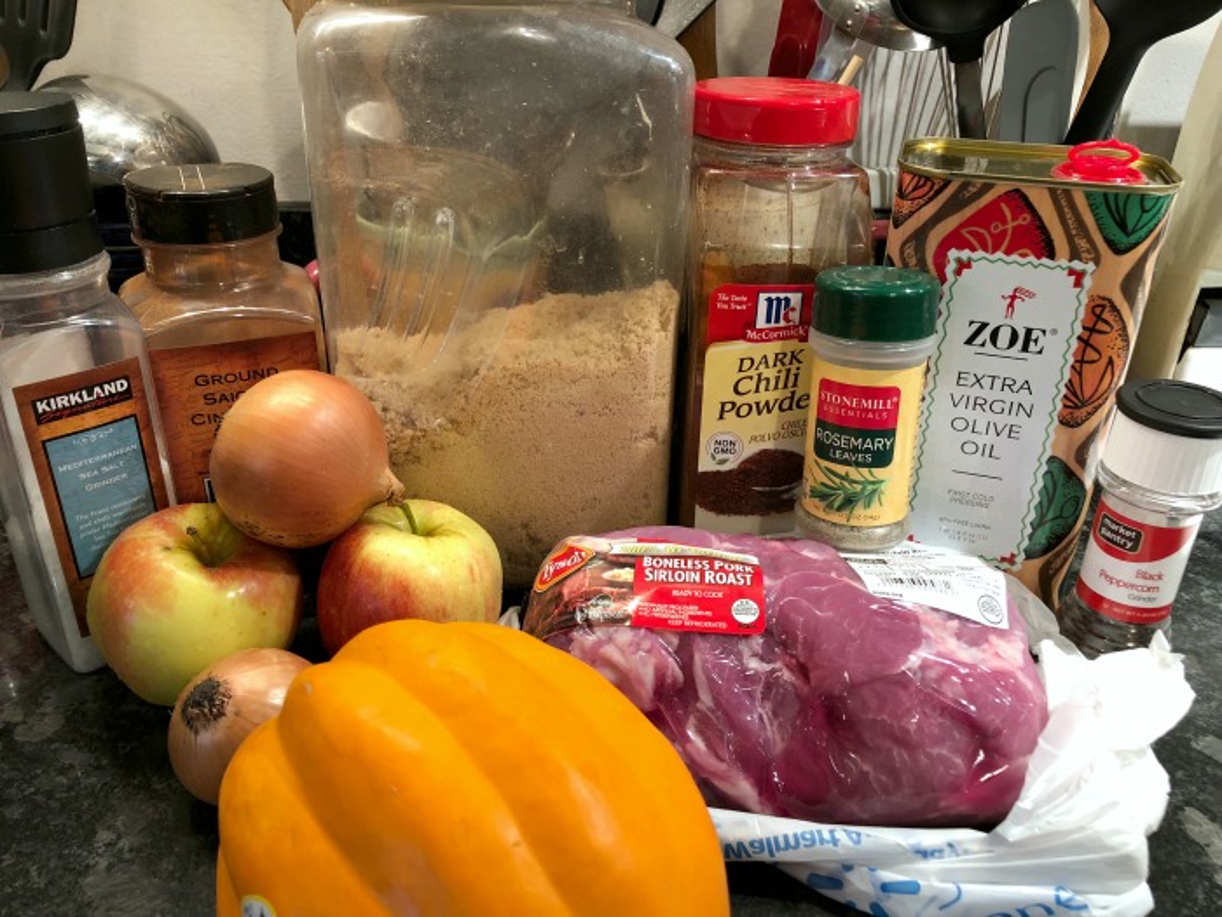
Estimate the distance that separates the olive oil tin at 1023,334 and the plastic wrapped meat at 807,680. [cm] approximately 16.2 centimeters
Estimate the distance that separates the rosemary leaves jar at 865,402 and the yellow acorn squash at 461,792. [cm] approximately 22.8 centimeters
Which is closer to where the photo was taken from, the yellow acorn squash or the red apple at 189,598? the yellow acorn squash
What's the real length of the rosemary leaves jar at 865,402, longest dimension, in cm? approximately 10.6 centimeters
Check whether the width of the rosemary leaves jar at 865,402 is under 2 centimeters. nope
